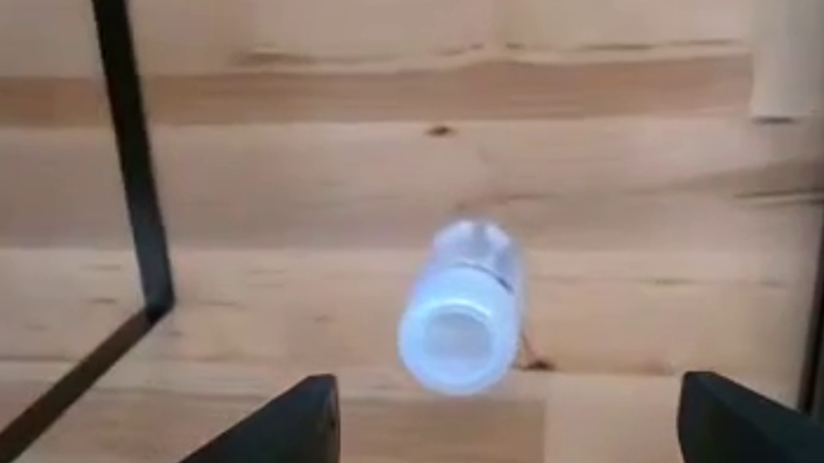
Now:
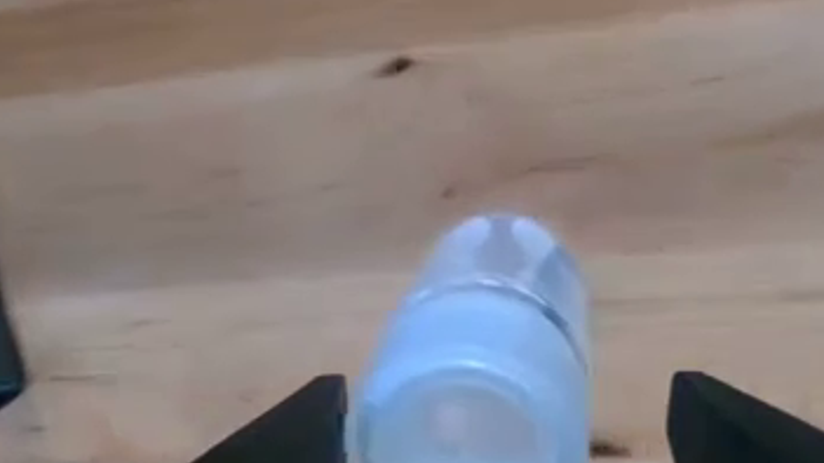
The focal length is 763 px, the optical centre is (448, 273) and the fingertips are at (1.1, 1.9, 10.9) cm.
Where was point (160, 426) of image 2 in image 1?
[262, 337]
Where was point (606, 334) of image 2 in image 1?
[544, 296]
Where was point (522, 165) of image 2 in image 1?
[505, 195]
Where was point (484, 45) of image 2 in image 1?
[492, 124]
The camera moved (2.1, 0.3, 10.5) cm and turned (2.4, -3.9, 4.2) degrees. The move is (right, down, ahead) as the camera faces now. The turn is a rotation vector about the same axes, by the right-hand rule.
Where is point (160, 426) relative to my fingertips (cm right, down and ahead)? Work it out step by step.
Match in image 1: (262, 337)
Lens distortion: small
Without the rotation = (262, 337) rotated by (-2.4, 3.9, -4.2) degrees = (322, 380)
Shift in x = 322 − 160 = 162 px
Pixels from centre = 322 − 448 = -126 px
Depth = (focal length × move right − pixels from centre × move ahead) ÷ shift = (763 × 2.1 − (-126) × 10.5) ÷ 162 = (1602.3 − (-1323)) ÷ 162 = 2925.3 ÷ 162 = 18.1 cm
Right of the camera = (x − centre x) × depth ÷ focal length = (160 − 448) × 18.1 ÷ 763 = -6.8 cm
Down from the camera = (y − centre y) × depth ÷ focal length = (426 − 273) × 18.1 ÷ 763 = 3.6 cm
Offset = (right, down, depth) − fingertips = (-6.8, 3.6, 18.1) − (1.1, 1.9, 10.9) = (-7.9, 1.7, 7.2) cm
Would the fingertips close on that exact spot? no
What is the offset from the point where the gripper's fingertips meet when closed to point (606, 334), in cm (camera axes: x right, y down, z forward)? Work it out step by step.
Match in image 1: (544, 296)
Lens distortion: small, but there's too little parallax to triangulate reliably
Estimated depth ≈ 15.7 cm
Right of the camera = (x − centre x) × depth ÷ focal length = (606 − 448) × 15.7 ÷ 763 = 3.3 cm
Down from the camera = (y − centre y) × depth ÷ focal length = (334 − 273) × 15.7 ÷ 763 = 1.3 cm
Offset = (right, down, depth) − fingertips = (3.3, 1.3, 15.7) − (1.1, 1.9, 10.9) = (2.2, -0.6, 4.8) cm
Would the fingertips close on that exact spot? no
